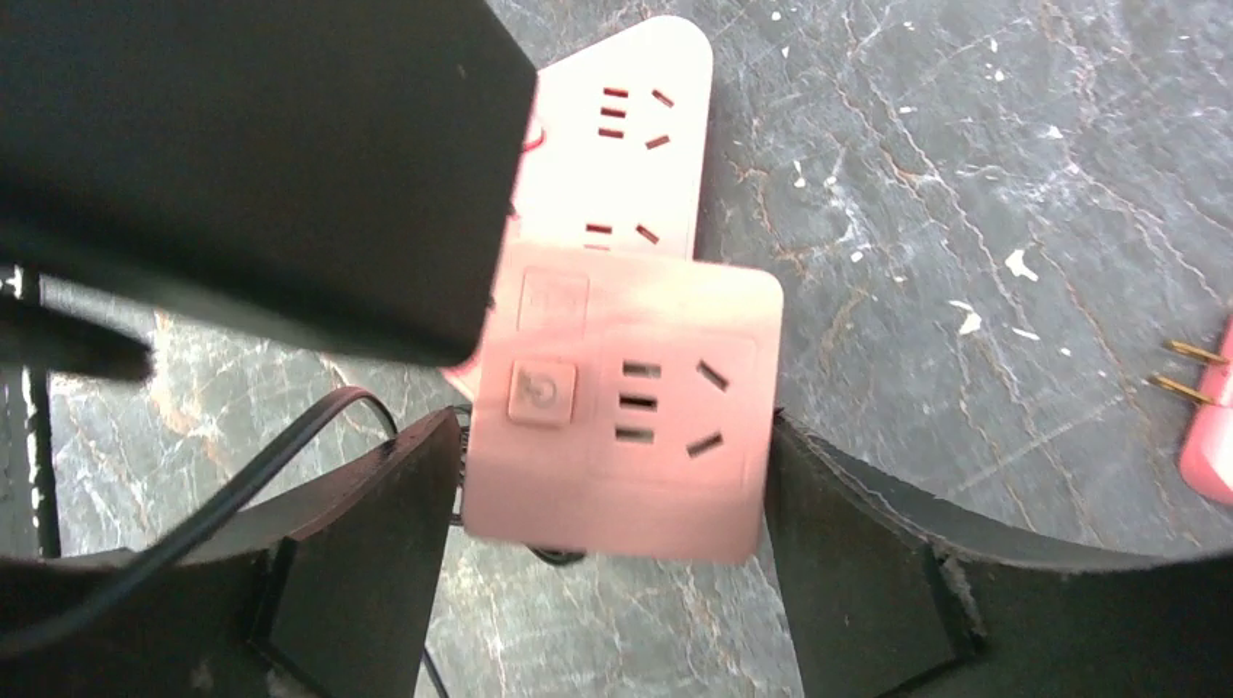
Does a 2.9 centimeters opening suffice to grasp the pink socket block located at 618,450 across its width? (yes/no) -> No.
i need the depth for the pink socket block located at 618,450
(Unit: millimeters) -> 121 millimeters.
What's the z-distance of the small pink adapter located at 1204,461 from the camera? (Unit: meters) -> 0.183 meters.
